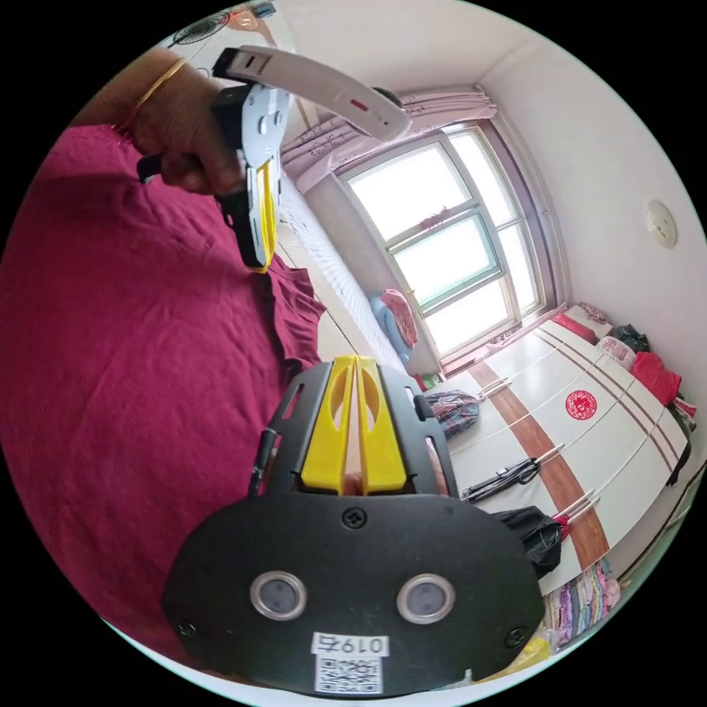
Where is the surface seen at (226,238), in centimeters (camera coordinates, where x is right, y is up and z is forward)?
(-32.4, 31.1, 40.4)

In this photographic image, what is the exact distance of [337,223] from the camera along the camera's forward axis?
3.357 metres

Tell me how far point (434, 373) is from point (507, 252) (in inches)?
141.67

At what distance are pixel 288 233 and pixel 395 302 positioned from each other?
103.71 inches

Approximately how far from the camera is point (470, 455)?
277.3 cm

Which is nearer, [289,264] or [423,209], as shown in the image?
[289,264]

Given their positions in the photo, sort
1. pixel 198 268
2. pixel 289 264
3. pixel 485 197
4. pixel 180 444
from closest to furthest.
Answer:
1. pixel 180 444
2. pixel 198 268
3. pixel 289 264
4. pixel 485 197

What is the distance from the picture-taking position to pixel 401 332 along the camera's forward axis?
3.487 meters

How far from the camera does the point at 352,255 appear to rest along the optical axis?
362.5 cm

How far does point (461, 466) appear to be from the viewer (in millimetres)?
2729

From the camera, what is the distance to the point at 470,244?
3.838 meters

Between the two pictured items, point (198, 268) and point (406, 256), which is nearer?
point (198, 268)

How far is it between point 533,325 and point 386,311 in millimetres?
3926

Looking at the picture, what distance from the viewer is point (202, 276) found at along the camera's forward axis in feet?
0.972

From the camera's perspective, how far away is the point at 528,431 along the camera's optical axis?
2350 millimetres

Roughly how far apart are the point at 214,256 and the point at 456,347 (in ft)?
17.973

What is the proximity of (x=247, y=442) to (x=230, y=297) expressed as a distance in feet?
0.900

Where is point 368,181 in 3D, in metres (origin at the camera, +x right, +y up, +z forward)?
(0.303, 3.767, 3.333)

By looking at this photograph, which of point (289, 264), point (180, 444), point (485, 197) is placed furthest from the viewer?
point (485, 197)

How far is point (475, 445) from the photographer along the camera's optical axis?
2.845 meters

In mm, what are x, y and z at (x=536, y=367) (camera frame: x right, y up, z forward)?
(3539, -134, 3040)

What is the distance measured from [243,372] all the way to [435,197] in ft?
16.696

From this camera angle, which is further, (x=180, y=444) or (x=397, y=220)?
(x=397, y=220)
